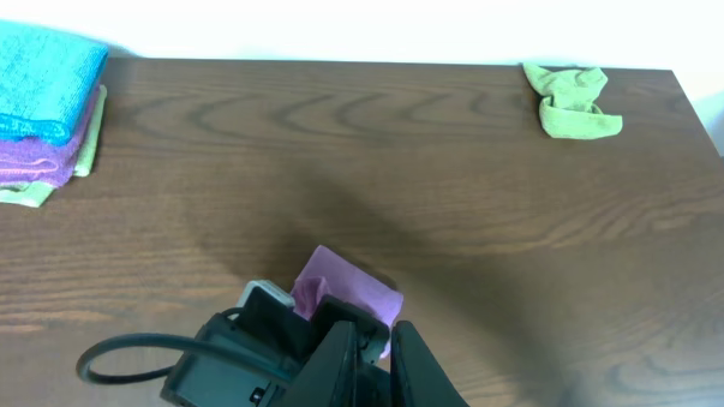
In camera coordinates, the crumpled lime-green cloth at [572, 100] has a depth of 0.674 metres.
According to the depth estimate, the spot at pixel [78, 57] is 0.446 metres from the camera.
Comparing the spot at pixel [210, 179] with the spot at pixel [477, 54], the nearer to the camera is the spot at pixel [210, 179].
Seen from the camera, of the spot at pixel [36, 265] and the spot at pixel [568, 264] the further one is the spot at pixel [568, 264].
